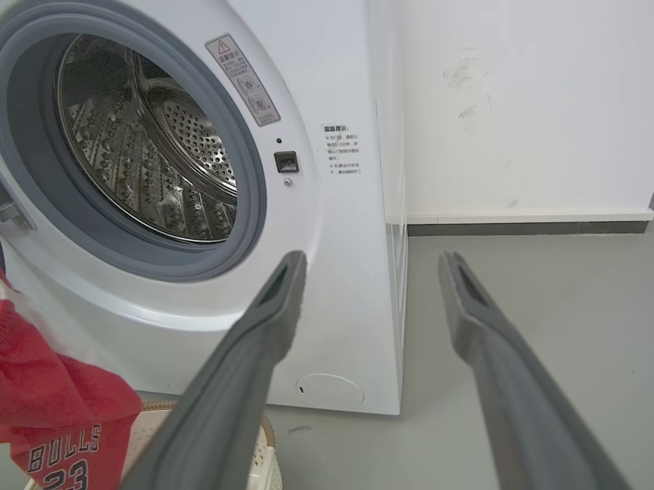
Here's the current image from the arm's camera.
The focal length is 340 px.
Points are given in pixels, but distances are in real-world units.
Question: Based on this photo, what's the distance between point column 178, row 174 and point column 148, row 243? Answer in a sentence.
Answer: The estimated distance from point column 148, row 243 to point column 178, row 174 is 32.9 centimetres.

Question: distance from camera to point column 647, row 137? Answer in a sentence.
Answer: Point column 647, row 137 lies at roughly 70.8 centimetres from the camera.

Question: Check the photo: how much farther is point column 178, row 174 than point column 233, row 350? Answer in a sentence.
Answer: Measured from the camera, point column 178, row 174 sits behind point column 233, row 350 by 74.6 centimetres.

